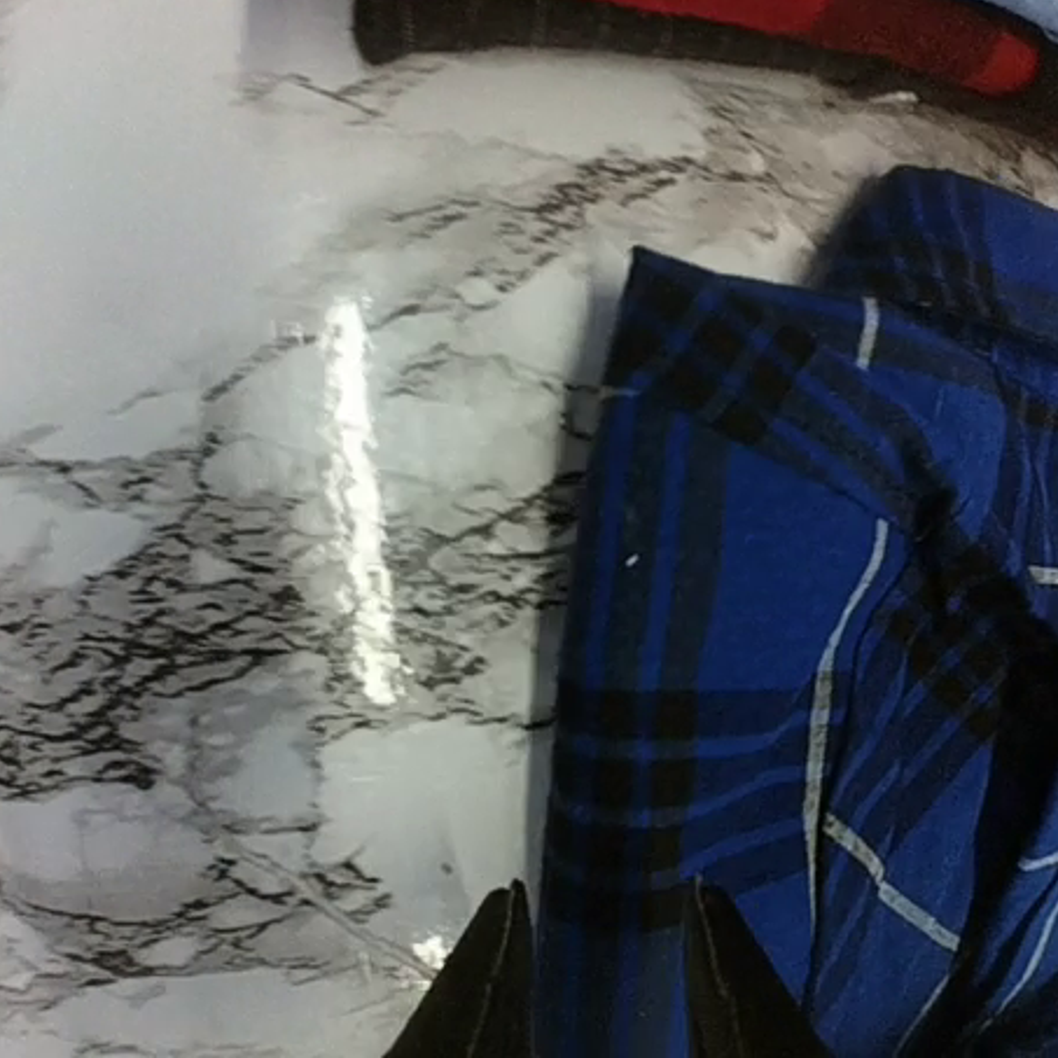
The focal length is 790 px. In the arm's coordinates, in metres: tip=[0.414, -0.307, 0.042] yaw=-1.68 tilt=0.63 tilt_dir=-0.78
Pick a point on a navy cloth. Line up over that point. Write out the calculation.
Navy cloth: at (916, 507)
Where the gripper would land: (542, 857)
Error right in the image: about 0.069 m
Error up in the image: about 0.055 m
Image right, in the arm's axes = (cos(yaw), sin(yaw)) = (cos(-1.68), sin(-1.68)) = (-0.109, -0.994)
Image up, in the arm's axes = (-sin(yaw), cos(yaw)) = (0.994, -0.109)
Move = error right * image right + error up * image up = 0.069 * (-0.109, -0.994) + 0.055 * (0.994, -0.109) = (0.047, -0.075) m
Goal = tip + move = (0.414, -0.307) + (0.047, -0.075) = (0.461, -0.382) m
Distance to move = sqrt(0.047^2 + (-0.075)^2) = 0.089 m
Lined up before moving (within 0.02 m)? 0.089 >= 0.02, so no
